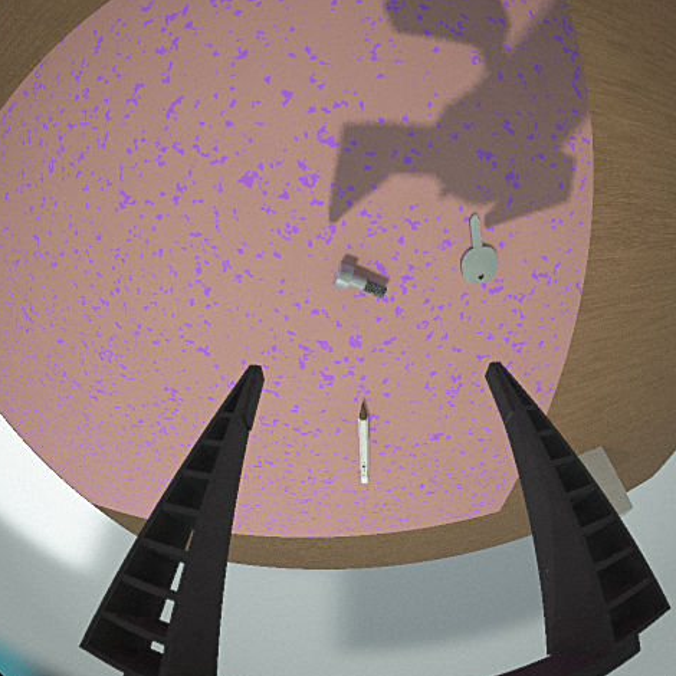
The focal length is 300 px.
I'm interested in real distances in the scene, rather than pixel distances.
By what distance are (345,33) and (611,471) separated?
285.0 centimetres

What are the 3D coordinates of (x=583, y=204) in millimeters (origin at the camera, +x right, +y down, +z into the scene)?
(166, -89, 142)

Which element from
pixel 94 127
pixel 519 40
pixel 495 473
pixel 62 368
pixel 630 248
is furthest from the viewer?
pixel 630 248

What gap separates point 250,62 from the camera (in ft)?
0.355

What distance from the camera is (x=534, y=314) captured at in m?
0.193

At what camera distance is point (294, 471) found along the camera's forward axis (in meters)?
0.312

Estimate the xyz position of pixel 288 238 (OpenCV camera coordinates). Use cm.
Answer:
(-2.9, -5.8, 16.8)

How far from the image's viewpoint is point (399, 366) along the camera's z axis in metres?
0.221

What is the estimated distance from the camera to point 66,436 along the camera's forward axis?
0.333m

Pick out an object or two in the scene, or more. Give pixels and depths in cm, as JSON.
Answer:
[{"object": "key", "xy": [478, 256], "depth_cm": 16.7}, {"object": "pencil", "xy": [363, 443], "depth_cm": 26.5}, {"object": "bolt", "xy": [355, 281], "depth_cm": 17.2}]

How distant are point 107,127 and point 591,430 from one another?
2.606m

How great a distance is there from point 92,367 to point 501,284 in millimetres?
372

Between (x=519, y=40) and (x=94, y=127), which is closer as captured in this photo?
(x=519, y=40)

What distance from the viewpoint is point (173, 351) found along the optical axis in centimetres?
22.0

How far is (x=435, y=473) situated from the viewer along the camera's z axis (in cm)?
31.5

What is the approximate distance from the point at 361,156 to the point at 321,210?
0.126 ft

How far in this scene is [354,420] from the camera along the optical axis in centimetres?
25.8
